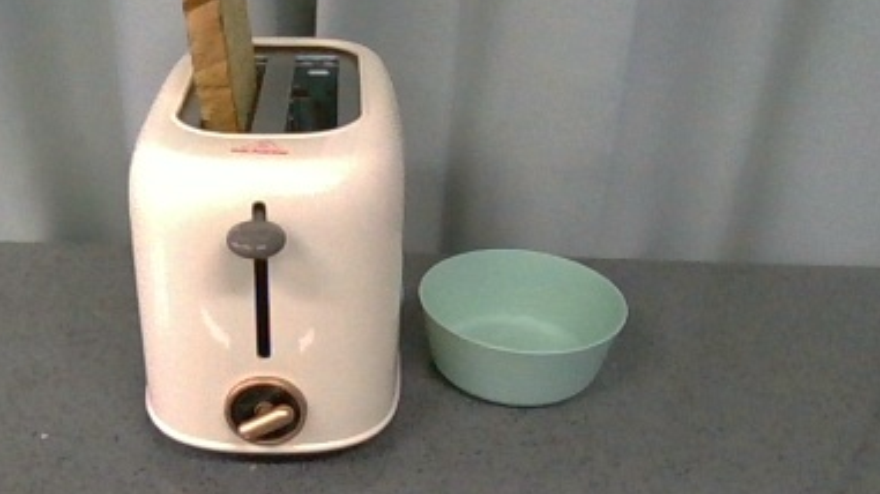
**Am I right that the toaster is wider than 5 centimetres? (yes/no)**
yes

